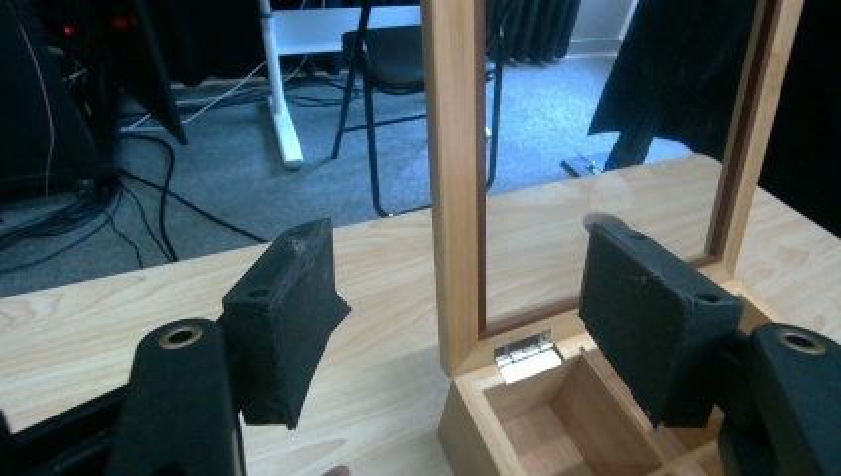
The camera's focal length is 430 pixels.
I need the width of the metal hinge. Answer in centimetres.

Somewhere near 1.9 cm.

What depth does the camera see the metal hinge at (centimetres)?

24.7 cm.

